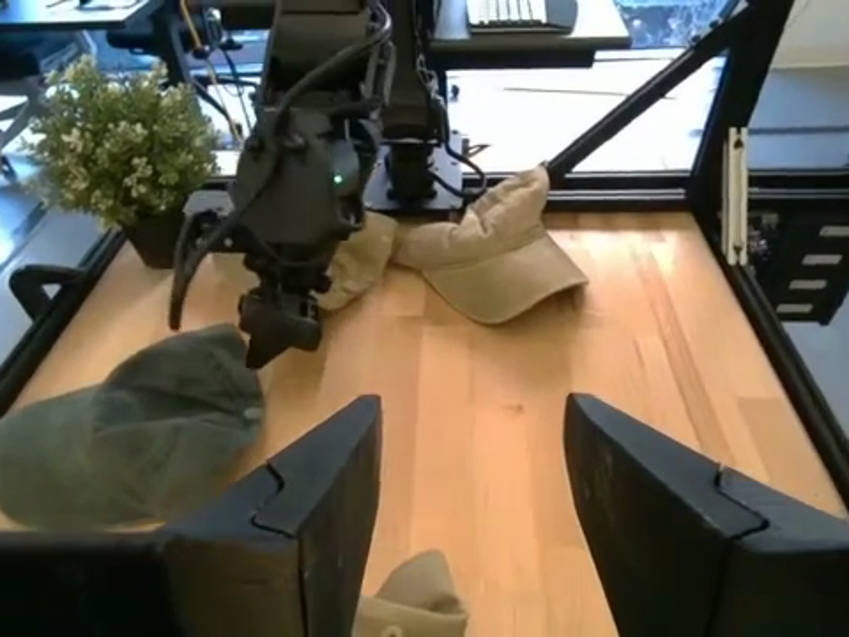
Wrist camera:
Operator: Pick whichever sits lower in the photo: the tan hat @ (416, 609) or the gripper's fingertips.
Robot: the tan hat @ (416, 609)
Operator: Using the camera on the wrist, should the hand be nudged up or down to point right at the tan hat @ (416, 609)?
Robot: down
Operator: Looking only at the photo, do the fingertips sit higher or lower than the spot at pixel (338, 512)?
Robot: higher
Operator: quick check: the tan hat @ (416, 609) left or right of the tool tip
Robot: left
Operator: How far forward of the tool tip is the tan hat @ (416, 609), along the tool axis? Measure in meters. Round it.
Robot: 0.07
